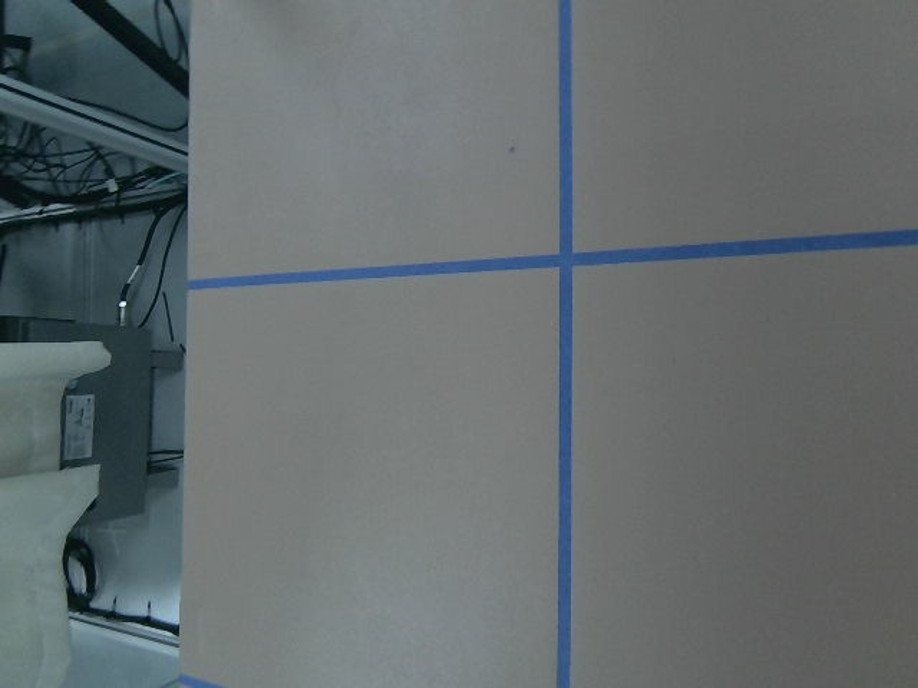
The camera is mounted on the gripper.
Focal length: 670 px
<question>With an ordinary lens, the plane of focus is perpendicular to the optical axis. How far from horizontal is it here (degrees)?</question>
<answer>26°</answer>
